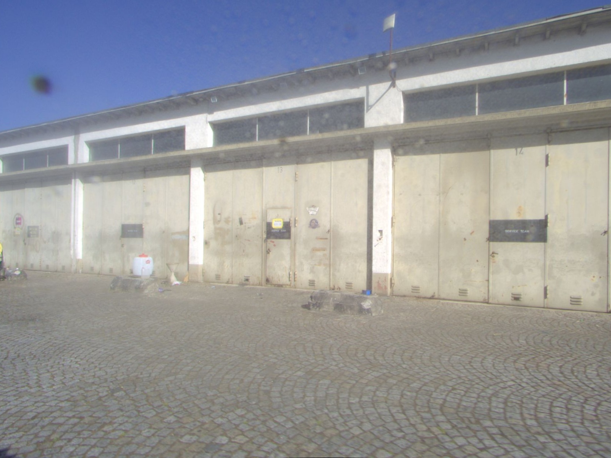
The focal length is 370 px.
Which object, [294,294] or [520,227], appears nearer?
[520,227]

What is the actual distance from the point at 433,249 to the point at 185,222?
25.6ft

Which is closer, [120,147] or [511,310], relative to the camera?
[511,310]

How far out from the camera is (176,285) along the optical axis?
1117 centimetres

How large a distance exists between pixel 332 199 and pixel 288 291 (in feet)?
8.72

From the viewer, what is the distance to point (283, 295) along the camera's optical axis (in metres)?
9.61

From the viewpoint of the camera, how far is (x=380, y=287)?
901 centimetres

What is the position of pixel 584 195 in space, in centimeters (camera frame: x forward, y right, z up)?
(724, 560, 64)

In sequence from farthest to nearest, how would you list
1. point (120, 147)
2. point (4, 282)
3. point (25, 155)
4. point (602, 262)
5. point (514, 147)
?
1. point (25, 155)
2. point (120, 147)
3. point (4, 282)
4. point (514, 147)
5. point (602, 262)

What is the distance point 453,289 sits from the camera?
8.35 metres

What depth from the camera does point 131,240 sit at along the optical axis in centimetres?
1353

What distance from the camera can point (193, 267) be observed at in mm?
11889

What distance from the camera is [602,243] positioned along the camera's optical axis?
7062mm

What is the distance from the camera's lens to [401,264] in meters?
8.93

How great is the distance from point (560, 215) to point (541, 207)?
0.38 m

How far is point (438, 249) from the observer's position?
853 centimetres

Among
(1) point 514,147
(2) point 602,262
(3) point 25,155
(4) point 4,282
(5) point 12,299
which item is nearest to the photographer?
(2) point 602,262

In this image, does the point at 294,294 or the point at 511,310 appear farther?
the point at 294,294

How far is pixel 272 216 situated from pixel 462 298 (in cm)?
542

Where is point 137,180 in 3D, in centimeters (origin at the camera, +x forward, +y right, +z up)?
(1347, -585, 163)

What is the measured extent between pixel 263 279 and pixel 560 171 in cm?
770

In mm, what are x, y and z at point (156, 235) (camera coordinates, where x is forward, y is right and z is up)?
(12882, -4977, -219)

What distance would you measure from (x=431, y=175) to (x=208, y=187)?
6.77m
